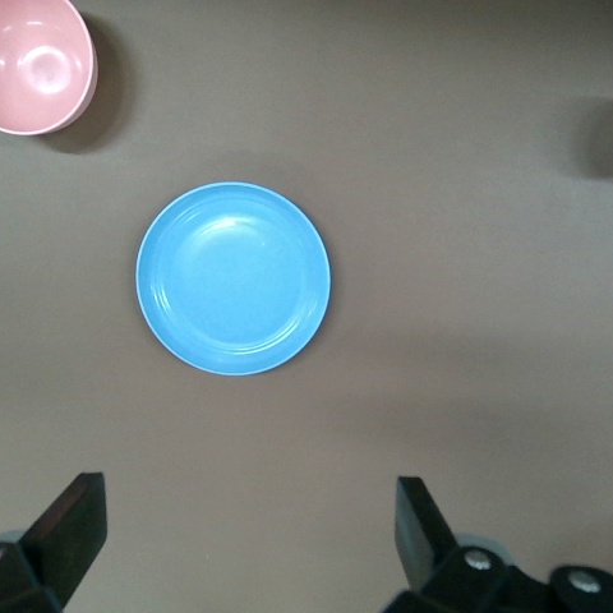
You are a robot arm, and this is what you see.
Could you work out how far sideways the hand has to go to line up with the blue plate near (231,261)? No need to be exact. 45 millimetres left
Depth reading at the blue plate? No need to be exact. 521 millimetres
Using the camera on the wrist, should the hand be nudged up or down to point right at the blue plate? Up
